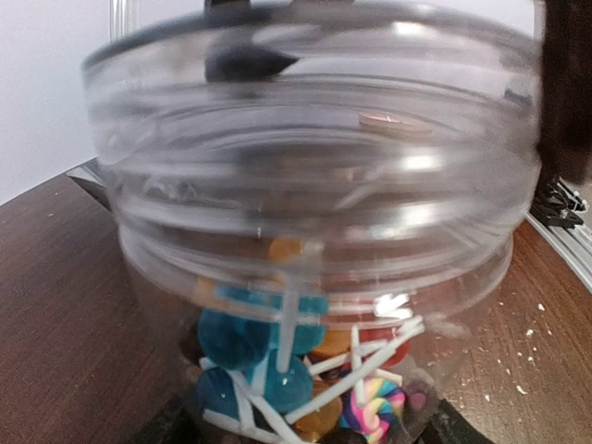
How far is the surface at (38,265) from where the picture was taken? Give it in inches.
7.6 in
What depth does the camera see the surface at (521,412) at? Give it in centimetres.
10.3 cm
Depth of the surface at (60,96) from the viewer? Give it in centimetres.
41.8 cm
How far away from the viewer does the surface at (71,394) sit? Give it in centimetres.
10.6 cm
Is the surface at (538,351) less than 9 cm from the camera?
no
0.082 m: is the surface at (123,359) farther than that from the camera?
yes
